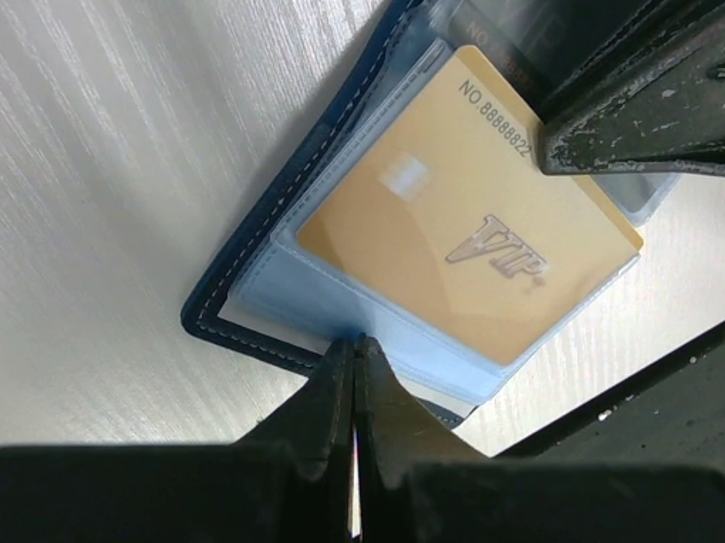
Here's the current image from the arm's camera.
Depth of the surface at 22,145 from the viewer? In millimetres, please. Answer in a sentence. In this image, the depth of the surface at 22,145 is roughly 98 millimetres.
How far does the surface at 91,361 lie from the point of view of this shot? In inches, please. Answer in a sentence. Seen from the camera, the surface at 91,361 lies at a depth of 5 inches.
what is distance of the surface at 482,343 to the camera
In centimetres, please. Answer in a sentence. Looking through the camera, the surface at 482,343 is about 16 centimetres away.
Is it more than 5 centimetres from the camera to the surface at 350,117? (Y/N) Y
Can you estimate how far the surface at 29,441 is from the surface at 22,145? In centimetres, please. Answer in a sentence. The vector from the surface at 22,145 to the surface at 29,441 has a length of 7 centimetres.
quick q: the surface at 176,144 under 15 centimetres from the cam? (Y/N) Y
